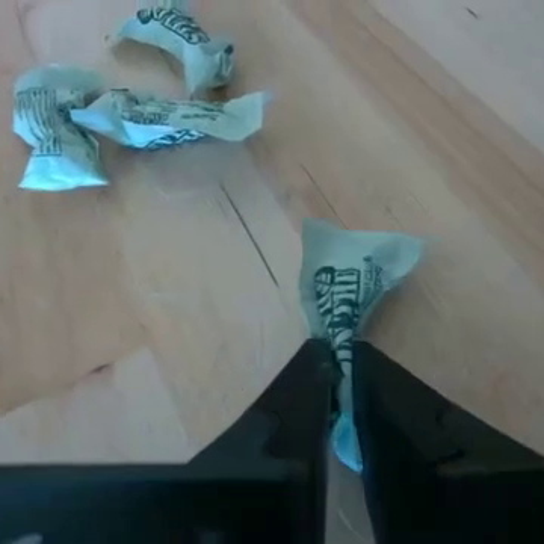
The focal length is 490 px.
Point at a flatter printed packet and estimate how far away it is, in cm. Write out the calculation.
Position in the image: (150, 123)
Endpoints: (73, 117), (262, 122)
Size in pixels = sqrt((262 - 73)**2 + (122 - 117)**2) = 189 px
Real size ~ 5.4 cm
Depth = focal length * real size / size in pixels = 490 * 5.4 / 189 = 14.0 cm
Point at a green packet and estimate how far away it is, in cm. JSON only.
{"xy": [358, 262], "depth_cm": 11.6}
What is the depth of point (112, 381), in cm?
11.3
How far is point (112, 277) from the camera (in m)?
0.126
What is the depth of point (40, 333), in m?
0.119
